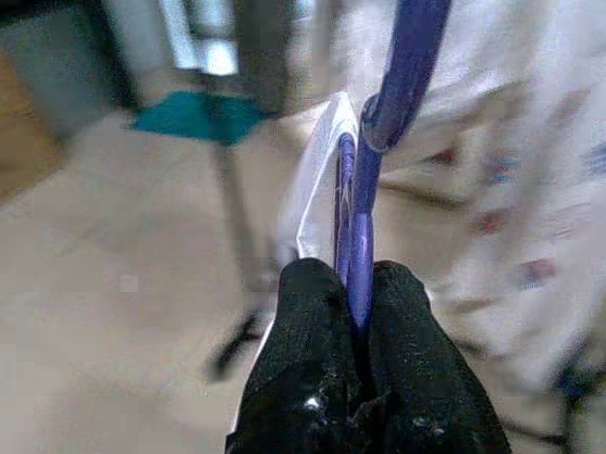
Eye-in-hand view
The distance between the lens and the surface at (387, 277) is 8.4 centimeters.
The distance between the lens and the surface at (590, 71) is 42.3 centimeters.
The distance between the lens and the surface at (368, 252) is 8.2 centimeters.
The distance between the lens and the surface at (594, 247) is 47.4 centimeters.
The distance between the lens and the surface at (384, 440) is 5.9 centimeters.
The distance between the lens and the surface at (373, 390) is 6.6 centimeters.
